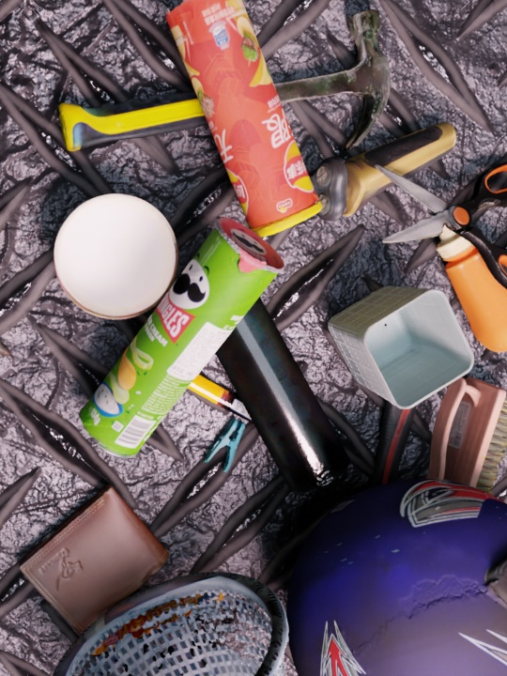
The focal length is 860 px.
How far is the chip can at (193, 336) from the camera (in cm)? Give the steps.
Opposite edges: (258, 235), (97, 440)
Actual size parallel to the image plane ≈ 23.6 cm
Apparent size = √((258 − 97)² + (440 − 235)²) = 261 px
Distance from the camera = focal length × actual size / apparent size = 860 × 23.6 / 261 = 77.8 cm
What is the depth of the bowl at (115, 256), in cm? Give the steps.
Opposite edges: (115, 193), (115, 319)
Actual size parallel to the image plane ≈ 11.8 cm
Apparent size = 319 − 193 = 126 px
Distance from the camera = focal length × actual size / apparent size = 860 × 11.8 / 126 = 80.5 cm
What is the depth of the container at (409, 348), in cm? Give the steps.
Opposite edges: (352, 376), (455, 315)
Actual size parallel to the image plane ≈ 11.7 cm
Apparent size = √((455 − 352)² + (376 − 315)²) = 120 px
Distance from the camera = focal length × actual size / apparent size = 860 × 11.7 / 120 = 83.8 cm
